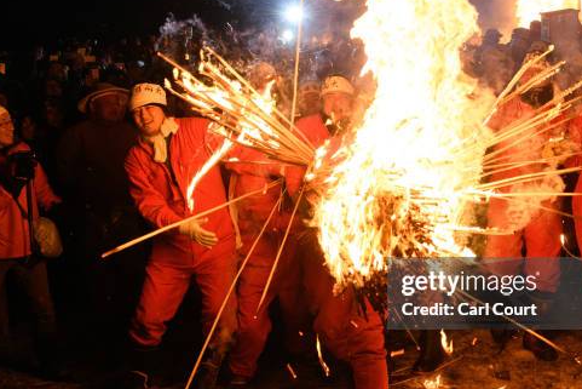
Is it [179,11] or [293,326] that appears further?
[179,11]

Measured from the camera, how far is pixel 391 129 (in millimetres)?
3617

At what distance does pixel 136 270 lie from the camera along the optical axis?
611cm

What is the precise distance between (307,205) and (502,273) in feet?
8.76

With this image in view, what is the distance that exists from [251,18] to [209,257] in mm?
24351

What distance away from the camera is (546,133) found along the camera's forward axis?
5.77 meters

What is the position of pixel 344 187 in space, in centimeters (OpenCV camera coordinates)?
(32, -4, 358)

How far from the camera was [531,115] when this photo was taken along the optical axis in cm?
541

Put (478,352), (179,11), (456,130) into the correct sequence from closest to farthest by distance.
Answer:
(456,130) → (478,352) → (179,11)

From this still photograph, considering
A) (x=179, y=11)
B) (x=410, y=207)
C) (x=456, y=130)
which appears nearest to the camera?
(x=410, y=207)

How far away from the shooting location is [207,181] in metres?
4.93

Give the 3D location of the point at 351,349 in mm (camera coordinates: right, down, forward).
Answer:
(429, 1098, 4162)

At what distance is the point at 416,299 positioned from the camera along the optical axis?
5.68 metres

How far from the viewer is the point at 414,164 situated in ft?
11.7

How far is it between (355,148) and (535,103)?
3.20 metres

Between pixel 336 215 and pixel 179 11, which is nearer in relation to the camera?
pixel 336 215

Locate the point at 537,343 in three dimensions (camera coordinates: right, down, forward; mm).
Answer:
(2296, 1384, 5379)

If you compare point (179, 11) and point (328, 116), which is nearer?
point (328, 116)

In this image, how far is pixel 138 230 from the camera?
20.0 ft

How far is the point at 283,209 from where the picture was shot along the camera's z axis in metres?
5.22

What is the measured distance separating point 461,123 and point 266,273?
2.07 meters

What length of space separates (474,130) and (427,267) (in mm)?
1651

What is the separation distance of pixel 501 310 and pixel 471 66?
3213 millimetres
